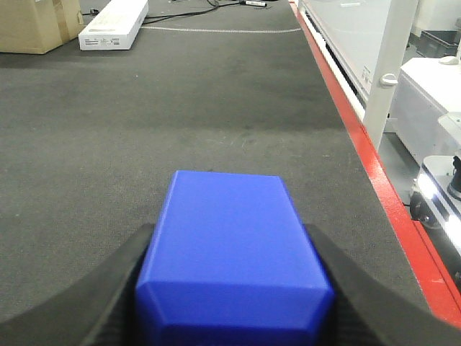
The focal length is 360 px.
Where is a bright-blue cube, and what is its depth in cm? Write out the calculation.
Location: (233, 275)
Edge pixels: (145, 258), (318, 258)
Span in the image = 318 - 145 = 173 px
Physical span ≈ 4.6 cm
Distance = focal length × physical span / span in the image = 360 × 4.6 / 173 = 9.6 cm
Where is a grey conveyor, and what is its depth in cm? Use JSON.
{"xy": [99, 126], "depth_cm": 64.7}
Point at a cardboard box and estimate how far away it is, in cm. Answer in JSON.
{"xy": [36, 27], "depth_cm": 96.0}
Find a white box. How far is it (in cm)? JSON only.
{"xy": [112, 30], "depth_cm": 105.1}
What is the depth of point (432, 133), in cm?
158.9
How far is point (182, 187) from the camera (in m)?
0.129
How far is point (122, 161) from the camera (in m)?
0.552
